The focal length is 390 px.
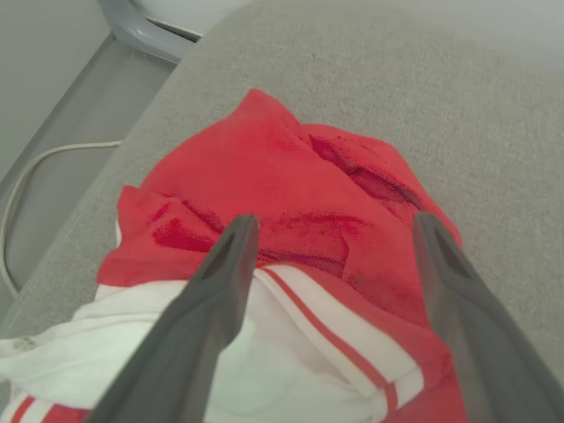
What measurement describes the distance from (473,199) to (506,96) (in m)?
0.110

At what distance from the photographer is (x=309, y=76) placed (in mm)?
305

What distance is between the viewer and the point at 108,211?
274 mm

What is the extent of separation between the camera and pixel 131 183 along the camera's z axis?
0.923 feet

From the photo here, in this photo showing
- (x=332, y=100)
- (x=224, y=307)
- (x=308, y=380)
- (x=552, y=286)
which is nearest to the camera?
(x=224, y=307)

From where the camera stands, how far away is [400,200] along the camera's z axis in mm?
198

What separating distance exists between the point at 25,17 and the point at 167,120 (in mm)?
382

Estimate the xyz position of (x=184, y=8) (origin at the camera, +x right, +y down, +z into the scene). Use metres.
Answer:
(-0.164, -0.344, 0.677)

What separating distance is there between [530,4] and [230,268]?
46.2 centimetres

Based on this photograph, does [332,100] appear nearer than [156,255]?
No

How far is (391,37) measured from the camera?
12.75 inches

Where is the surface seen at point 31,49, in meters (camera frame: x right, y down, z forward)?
(-0.335, -0.219, 0.566)

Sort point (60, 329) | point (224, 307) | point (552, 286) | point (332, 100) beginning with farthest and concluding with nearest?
point (332, 100) → point (552, 286) → point (60, 329) → point (224, 307)

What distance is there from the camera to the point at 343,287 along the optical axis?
153 mm

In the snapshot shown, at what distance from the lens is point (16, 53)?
1.802ft

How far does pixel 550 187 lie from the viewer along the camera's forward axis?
9.55 inches

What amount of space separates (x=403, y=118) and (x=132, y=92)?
59.0 centimetres

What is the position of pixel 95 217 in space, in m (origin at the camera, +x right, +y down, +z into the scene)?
(-0.119, 0.004, 0.274)

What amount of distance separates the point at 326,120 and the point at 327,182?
0.335 ft

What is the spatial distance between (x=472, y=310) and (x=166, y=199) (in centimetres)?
16.8

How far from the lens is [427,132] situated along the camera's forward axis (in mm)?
270

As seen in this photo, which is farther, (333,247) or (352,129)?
(352,129)

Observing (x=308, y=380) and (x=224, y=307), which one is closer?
(x=224, y=307)
